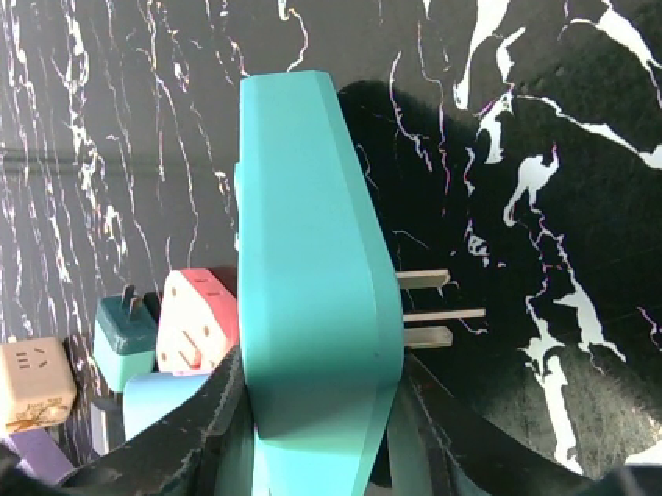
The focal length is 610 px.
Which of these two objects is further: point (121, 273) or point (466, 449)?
point (121, 273)

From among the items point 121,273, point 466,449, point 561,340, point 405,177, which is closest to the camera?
point 466,449

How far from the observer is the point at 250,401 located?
0.122 metres

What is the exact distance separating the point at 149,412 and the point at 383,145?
0.116 metres

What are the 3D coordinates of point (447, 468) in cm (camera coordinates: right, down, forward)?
(1.5, 2.9, 7.8)

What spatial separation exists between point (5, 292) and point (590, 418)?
2.328 ft

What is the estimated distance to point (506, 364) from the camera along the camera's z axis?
0.172 m

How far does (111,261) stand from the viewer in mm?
419

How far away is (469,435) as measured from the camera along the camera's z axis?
0.088m

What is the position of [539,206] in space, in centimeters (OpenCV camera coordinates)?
(5.5, -1.1, 16.2)

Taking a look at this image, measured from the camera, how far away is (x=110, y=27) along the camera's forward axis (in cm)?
39.2

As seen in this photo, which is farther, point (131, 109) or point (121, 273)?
point (121, 273)

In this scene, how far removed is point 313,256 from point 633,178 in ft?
0.258

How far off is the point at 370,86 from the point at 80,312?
1.185 ft

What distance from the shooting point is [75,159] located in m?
0.465

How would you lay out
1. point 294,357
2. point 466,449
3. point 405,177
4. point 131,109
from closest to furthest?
point 466,449 < point 294,357 < point 405,177 < point 131,109

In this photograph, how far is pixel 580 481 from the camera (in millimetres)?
73

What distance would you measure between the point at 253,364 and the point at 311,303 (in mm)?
16

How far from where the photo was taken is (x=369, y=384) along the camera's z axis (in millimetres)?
119

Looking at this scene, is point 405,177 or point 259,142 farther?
point 405,177

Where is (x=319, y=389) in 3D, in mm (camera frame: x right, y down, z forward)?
(-2, 28, 119)

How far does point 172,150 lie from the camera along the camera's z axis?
33.2 centimetres

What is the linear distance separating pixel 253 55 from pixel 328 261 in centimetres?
17.0
